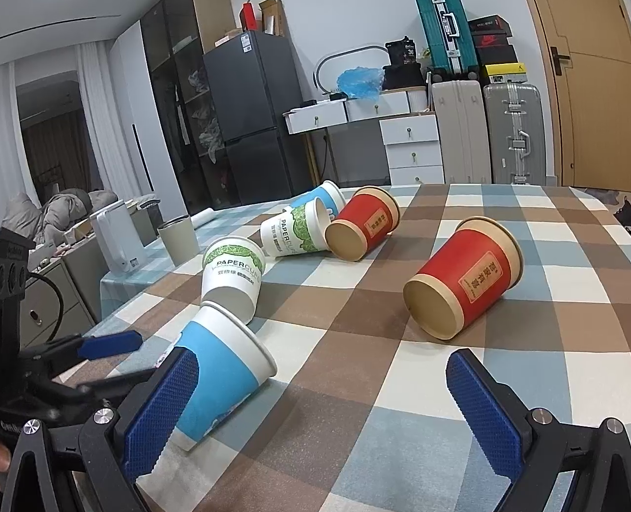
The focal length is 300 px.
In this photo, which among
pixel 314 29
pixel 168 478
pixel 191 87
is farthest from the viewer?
pixel 191 87

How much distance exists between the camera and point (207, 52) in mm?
1995

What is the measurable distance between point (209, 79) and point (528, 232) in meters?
2.584

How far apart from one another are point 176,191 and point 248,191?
45.17 inches

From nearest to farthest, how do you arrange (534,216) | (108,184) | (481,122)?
1. (534,216)
2. (481,122)
3. (108,184)

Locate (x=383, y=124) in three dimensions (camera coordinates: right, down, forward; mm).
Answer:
(470, -921, 1919)

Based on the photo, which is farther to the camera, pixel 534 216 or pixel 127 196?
pixel 127 196

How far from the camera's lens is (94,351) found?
15.9 centimetres

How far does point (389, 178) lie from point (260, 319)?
7.382ft

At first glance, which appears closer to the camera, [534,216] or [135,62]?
[534,216]

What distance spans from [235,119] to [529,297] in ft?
8.000

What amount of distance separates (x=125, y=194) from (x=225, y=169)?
4.731 feet

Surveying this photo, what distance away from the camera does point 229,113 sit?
219.7 centimetres

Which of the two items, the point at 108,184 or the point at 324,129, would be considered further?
the point at 108,184

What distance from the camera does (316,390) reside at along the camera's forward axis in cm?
20.2

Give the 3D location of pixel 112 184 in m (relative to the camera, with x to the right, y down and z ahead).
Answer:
(-2.358, -0.860, 2.865)

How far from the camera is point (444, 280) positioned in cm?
19.9

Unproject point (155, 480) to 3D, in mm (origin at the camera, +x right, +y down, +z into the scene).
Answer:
(-111, 153, 142)

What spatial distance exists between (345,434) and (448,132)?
1997 millimetres

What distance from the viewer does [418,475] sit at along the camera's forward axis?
0.410 ft

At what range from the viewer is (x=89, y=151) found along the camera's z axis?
3.192 meters

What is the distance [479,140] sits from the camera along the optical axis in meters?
1.639

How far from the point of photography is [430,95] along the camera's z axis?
168.9 cm
